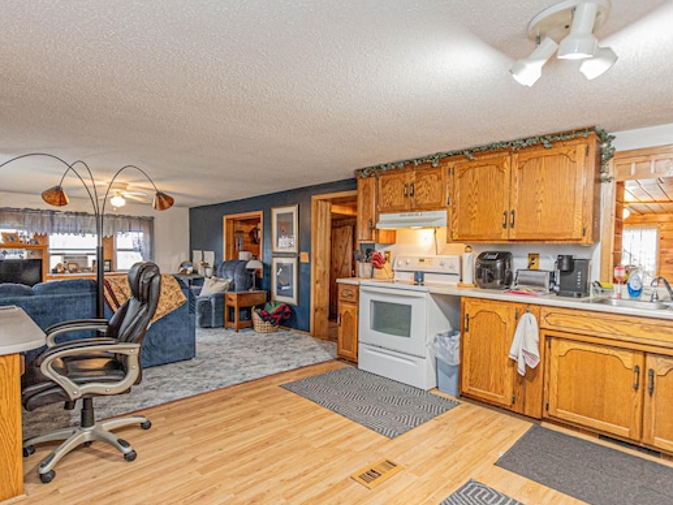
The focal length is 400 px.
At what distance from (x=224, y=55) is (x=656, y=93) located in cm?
239

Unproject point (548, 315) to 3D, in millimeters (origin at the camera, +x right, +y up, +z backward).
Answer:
(1514, -456, -2941)

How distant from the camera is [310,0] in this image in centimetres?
147

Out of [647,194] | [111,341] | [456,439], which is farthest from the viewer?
[647,194]

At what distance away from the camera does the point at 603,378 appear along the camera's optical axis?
271 centimetres

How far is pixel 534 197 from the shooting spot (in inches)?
130

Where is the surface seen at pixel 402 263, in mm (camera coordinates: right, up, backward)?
(731, -127, -4487)

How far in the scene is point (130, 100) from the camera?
2.44 meters

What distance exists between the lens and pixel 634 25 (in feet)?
5.46

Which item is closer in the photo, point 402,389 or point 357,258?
point 402,389

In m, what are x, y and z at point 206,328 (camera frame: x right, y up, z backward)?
(-2.00, -1.17, -5.94)

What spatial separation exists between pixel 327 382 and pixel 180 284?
6.32ft

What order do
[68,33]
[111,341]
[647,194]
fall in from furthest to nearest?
[647,194] → [111,341] → [68,33]

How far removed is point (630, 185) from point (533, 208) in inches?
28.7

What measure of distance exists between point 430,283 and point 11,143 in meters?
4.11

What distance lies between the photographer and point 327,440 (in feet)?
8.50

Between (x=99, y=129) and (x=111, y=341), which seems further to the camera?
(x=99, y=129)

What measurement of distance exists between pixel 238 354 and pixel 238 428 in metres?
1.89

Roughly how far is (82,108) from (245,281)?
4069mm

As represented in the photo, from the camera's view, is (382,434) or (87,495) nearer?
(87,495)

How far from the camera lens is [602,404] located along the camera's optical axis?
8.90ft

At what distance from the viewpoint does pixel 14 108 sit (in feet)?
8.32

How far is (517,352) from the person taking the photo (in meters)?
3.02
